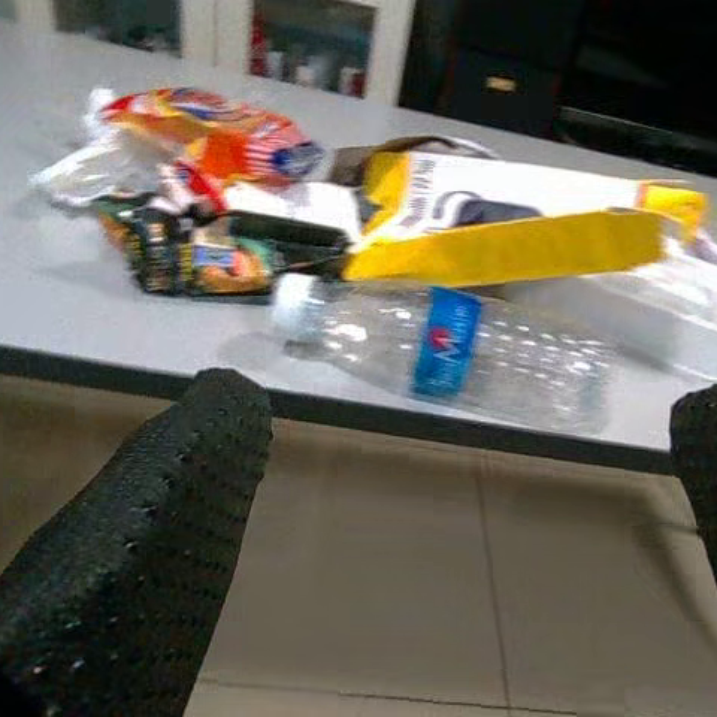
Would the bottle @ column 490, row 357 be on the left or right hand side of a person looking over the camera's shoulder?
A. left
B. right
B.
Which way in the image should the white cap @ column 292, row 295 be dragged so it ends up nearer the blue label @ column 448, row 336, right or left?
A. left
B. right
B.
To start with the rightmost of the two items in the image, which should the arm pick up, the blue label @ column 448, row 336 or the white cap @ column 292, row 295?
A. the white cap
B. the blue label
B.
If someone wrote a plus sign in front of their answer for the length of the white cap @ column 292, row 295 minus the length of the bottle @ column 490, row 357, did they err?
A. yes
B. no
A.
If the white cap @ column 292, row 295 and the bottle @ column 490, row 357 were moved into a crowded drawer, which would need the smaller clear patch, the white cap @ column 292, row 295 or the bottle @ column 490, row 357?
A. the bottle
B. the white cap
B.
